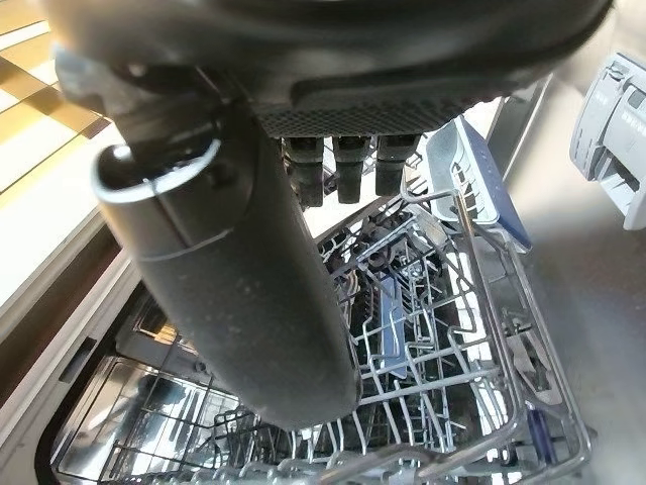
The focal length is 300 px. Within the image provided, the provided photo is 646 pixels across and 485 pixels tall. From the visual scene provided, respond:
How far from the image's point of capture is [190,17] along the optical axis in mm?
43

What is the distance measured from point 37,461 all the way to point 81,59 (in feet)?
0.810

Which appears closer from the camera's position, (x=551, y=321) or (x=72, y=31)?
(x=72, y=31)

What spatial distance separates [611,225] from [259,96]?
0.358 metres

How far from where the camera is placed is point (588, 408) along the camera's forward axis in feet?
0.927

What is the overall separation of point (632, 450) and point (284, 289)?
345 mm

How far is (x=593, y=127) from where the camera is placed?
262 millimetres

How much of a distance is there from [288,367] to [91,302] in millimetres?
229

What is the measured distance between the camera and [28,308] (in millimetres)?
207

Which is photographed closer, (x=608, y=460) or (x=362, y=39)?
(x=362, y=39)

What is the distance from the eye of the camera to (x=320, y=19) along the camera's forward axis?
0.042 meters

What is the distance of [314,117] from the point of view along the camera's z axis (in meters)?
0.069

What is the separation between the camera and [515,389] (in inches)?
5.05

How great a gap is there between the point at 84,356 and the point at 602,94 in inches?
17.63

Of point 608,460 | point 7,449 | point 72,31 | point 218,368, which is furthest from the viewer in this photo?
point 608,460

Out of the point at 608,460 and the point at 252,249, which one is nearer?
the point at 252,249

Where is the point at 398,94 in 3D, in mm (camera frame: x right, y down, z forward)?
(14, -29, 57)

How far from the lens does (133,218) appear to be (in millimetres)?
49

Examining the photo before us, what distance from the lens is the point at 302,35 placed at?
44 millimetres

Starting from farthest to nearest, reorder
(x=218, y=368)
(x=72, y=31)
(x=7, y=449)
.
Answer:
(x=7, y=449), (x=218, y=368), (x=72, y=31)

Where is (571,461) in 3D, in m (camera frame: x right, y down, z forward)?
(0.107, 0.090, 0.129)

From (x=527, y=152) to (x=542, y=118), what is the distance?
45 millimetres

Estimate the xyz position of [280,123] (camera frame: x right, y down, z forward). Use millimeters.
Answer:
(-10, -30, 72)
